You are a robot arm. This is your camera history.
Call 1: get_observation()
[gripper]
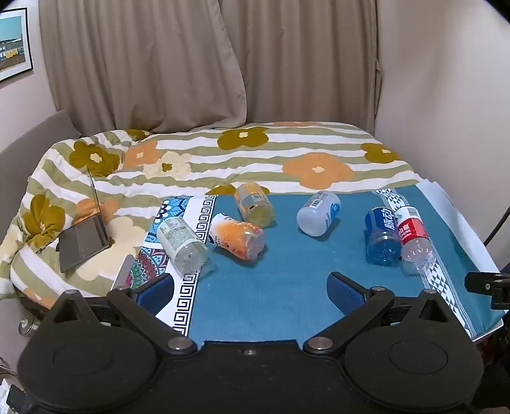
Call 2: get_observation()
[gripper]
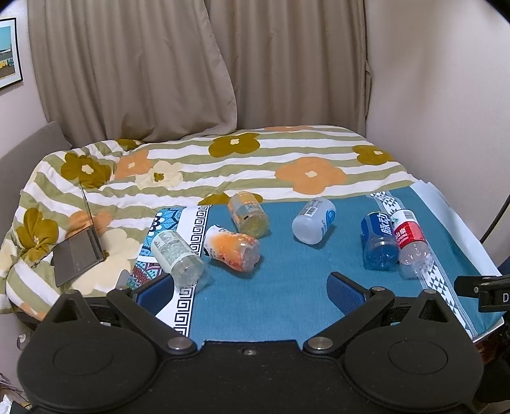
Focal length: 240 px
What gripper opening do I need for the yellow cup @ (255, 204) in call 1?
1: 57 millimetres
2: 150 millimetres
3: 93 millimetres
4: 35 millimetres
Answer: 1: 57 millimetres
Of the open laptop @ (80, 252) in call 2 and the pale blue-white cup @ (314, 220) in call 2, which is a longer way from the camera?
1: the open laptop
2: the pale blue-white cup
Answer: 1: the open laptop
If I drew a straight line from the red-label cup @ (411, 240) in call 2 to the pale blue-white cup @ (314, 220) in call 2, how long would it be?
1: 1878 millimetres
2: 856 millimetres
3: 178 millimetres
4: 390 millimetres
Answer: 3: 178 millimetres
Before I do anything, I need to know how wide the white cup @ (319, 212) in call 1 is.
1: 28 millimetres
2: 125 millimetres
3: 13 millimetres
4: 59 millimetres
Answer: 4: 59 millimetres
